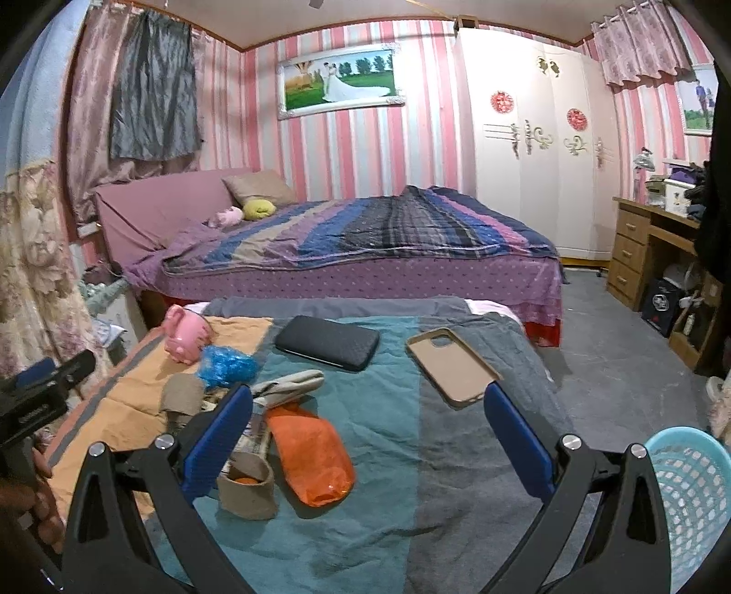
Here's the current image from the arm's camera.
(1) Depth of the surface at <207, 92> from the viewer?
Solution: Estimated at 6.0 feet.
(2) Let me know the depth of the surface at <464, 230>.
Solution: It's roughly 3.3 feet from the lens.
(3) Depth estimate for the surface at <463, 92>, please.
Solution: Maybe 6.4 feet.
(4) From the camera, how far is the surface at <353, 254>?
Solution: Estimated at 3.2 feet.
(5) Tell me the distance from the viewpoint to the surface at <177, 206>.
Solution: Roughly 5.5 feet from the viewpoint.
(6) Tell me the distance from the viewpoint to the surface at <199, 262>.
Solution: Approximately 3.6 feet.
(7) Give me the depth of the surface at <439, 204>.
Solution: Roughly 5.8 feet.
